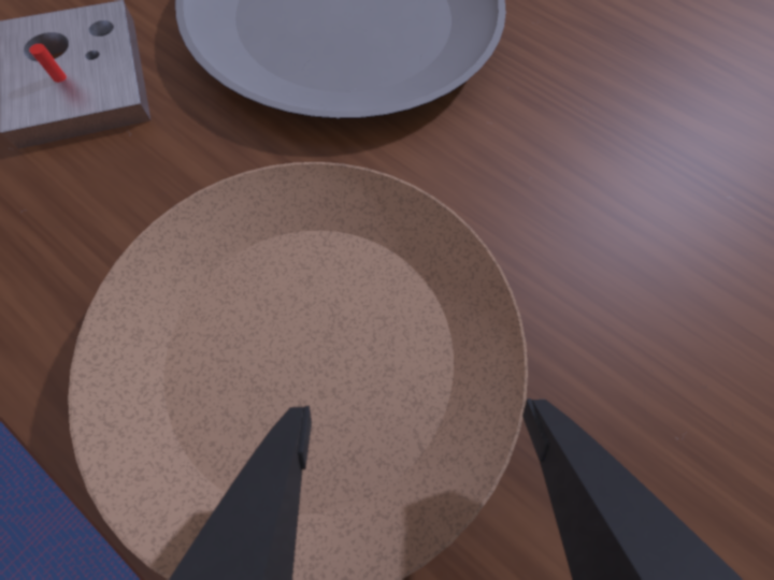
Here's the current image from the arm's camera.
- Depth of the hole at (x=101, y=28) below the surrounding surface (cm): 0.7
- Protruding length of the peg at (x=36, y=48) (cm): 1.7
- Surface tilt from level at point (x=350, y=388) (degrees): 0
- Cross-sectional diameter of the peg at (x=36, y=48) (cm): 0.7
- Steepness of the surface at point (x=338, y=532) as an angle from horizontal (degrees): 36
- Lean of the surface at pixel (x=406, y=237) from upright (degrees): 54
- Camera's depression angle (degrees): 67
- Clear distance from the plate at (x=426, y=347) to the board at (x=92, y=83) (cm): 7.5
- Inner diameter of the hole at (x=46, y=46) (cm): 2.3
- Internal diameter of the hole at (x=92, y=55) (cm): 0.8
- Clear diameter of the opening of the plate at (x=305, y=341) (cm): 16.8
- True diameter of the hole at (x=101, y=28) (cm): 1.3
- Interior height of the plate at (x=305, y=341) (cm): 1.9
